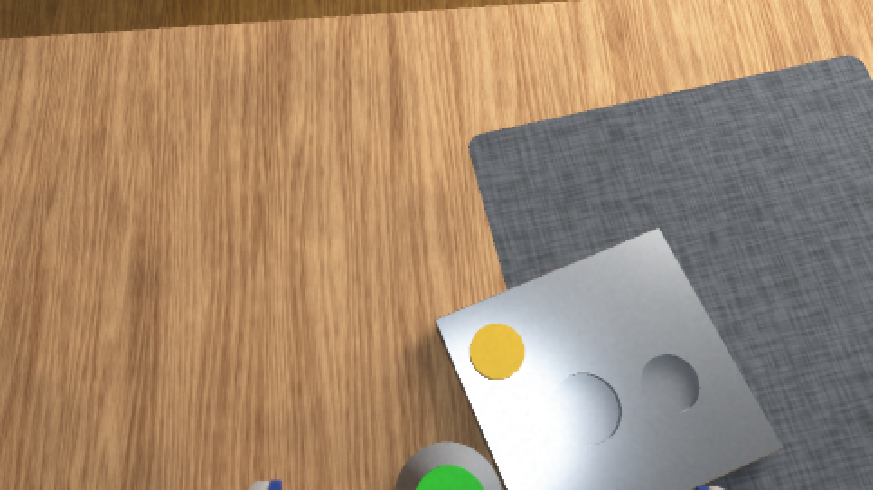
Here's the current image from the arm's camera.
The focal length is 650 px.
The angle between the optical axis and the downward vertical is 17 degrees.
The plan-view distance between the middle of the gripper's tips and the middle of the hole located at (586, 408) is 8.0 cm.
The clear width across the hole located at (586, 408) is 3.9 cm.
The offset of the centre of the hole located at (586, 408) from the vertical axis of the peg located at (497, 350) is 5.7 cm.
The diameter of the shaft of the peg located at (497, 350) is 3.1 cm.
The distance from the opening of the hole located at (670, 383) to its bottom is 0.6 cm.
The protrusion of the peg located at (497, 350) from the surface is 0.9 cm.
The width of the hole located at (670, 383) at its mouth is 3.2 cm.
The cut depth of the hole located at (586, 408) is 0.6 cm.
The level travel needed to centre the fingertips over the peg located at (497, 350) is 6.5 cm.
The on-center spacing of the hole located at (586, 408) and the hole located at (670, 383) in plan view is 4.9 cm.
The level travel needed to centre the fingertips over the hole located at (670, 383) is 12.9 cm.
